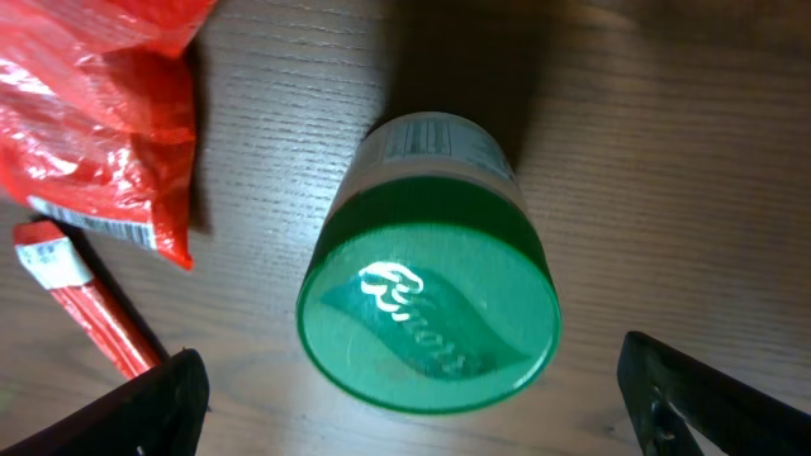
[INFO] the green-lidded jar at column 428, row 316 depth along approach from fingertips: 1.0 cm.
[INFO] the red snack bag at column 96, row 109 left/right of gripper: Left.
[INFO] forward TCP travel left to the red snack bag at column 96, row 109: 5.8 cm.
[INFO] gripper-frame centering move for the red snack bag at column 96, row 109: Left by 9.5 cm / up by 5.2 cm.
